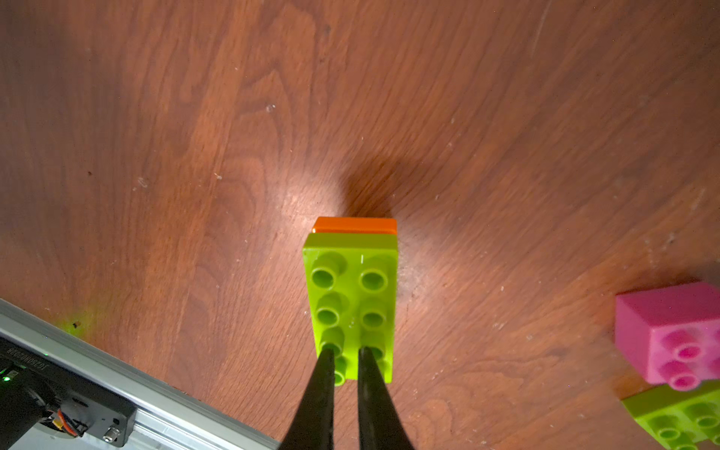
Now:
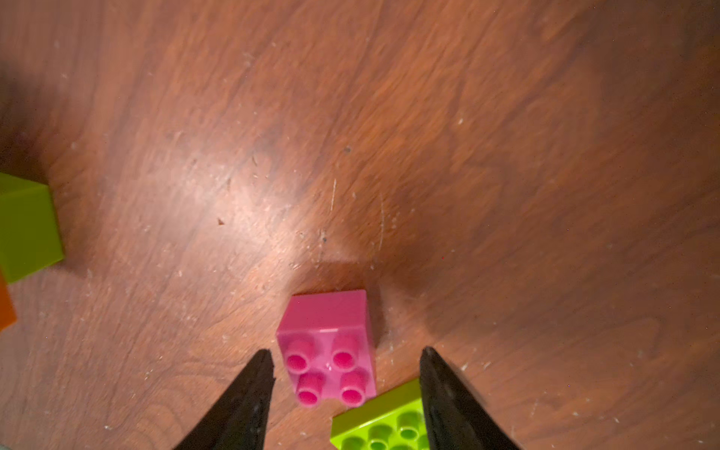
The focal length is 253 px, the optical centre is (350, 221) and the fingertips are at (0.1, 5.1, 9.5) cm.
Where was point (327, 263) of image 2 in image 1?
[668, 262]
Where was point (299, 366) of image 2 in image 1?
[690, 355]
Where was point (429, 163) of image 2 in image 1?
out of view
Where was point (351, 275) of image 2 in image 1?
[692, 269]
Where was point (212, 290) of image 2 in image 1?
[530, 298]
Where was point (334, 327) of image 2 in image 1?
[716, 318]
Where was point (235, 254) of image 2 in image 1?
[567, 265]
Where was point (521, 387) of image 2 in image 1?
out of view
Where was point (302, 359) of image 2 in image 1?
[698, 348]
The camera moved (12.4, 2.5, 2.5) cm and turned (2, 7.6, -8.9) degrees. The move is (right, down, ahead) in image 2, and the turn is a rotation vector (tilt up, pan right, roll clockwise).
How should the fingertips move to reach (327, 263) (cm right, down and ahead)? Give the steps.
Match in image 1: (668, 262)
Lens distortion: small
With the camera's turn undone = (668, 262) rotated by (-2, -7.6, 8.9) degrees = (587, 305)
Shift in x = 587 − 327 = 260 px
Pixels from centre = 587 − 350 = 237 px
Depth = (focal length × move right − pixels from centre × move ahead) ÷ shift = (253 × 12.4 − 237 × 2.5) ÷ 260 = (3137.2 − 592.5) ÷ 260 = 2544.7 ÷ 260 = 9.8 cm
Right of the camera = (x − centre x) × depth ÷ focal length = (327 − 350) × 9.8 ÷ 253 = -0.9 cm
Down from the camera = (y − centre y) × depth ÷ focal length = (263 − 221) × 9.8 ÷ 253 = 1.6 cm
Offset = (right, down, depth) − fingertips = (-0.9, 1.6, 9.8) − (0.1, 5.1, 9.5) = (-1.0, -3.5, 0.3) cm
Is that point where the fingertips would close? no
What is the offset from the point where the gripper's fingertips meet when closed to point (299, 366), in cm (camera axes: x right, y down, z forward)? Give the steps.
Match in image 1: (690, 355)
Lens distortion: small
With the camera's turn undone = (690, 355) rotated by (-2, -7.6, 8.9) degrees = (594, 389)
Shift in x = 594 − 299 = 295 px
Pixels from centre = 594 − 350 = 244 px
Depth = (focal length × move right − pixels from centre × move ahead) ÷ shift = (253 × 12.4 − 244 × 2.5) ÷ 295 = (3137.2 − 610) ÷ 295 = 2527.2 ÷ 295 = 8.6 cm
Right of the camera ≈ -1.7 cm
Down from the camera ≈ 4.6 cm
Offset = (right, down, depth) − fingertips = (-1.7, 4.6, 8.6) − (0.1, 5.1, 9.5) = (-1.8, -0.5, -0.9) cm
Is that point where the fingertips would close? yes
